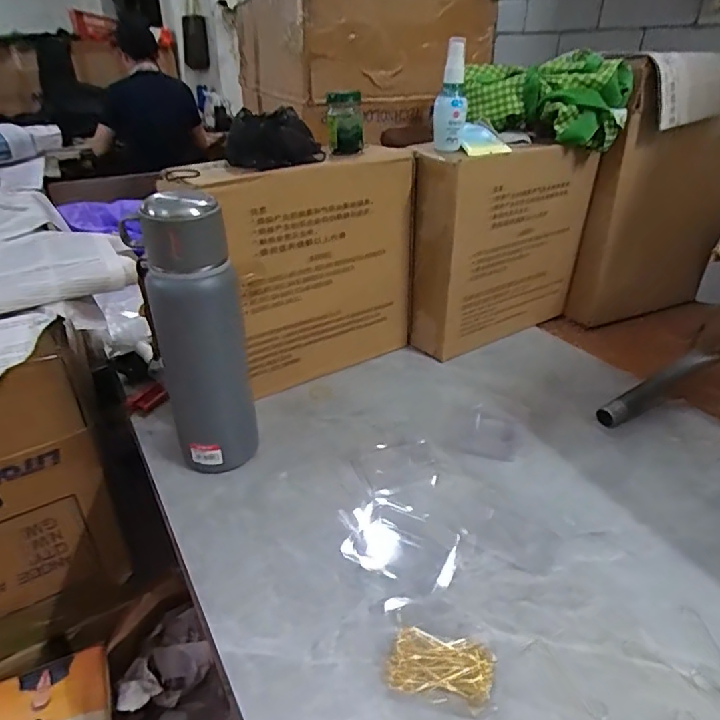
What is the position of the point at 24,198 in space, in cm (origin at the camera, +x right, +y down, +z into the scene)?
(-61.1, -29.5, 94.8)

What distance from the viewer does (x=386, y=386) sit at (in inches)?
27.15

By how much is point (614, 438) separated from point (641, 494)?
0.306 ft

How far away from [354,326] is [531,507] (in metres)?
0.326

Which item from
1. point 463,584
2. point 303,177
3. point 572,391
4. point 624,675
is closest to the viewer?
point 624,675

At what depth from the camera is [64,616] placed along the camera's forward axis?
75.0cm

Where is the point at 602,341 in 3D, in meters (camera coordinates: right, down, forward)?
(0.388, -0.029, 0.834)

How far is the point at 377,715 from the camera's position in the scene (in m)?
0.347

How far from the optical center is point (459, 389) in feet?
2.217

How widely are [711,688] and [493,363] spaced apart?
44.0 centimetres

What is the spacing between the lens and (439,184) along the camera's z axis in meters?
0.641

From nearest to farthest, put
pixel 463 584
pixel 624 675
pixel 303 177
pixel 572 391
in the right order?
1. pixel 624 675
2. pixel 463 584
3. pixel 303 177
4. pixel 572 391

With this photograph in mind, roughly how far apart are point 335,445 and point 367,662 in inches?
9.60

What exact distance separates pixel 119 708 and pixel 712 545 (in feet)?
2.125

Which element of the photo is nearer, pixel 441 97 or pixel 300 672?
pixel 300 672

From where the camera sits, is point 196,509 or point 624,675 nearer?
point 624,675

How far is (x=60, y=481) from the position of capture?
2.100ft

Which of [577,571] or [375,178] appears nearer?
[577,571]

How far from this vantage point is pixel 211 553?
1.517 ft

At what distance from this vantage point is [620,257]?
816 millimetres

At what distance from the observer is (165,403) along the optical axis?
0.648 meters

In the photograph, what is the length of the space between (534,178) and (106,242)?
0.568 m

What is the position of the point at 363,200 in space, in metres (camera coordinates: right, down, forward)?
(0.004, -0.194, 0.633)
